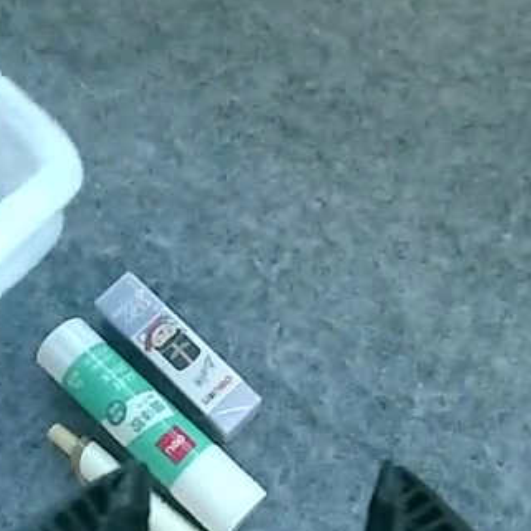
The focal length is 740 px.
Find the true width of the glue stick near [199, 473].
1.8 cm
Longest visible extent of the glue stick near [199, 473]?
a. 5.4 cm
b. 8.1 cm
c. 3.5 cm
b
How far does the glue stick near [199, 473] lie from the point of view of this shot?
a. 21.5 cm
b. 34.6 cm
a
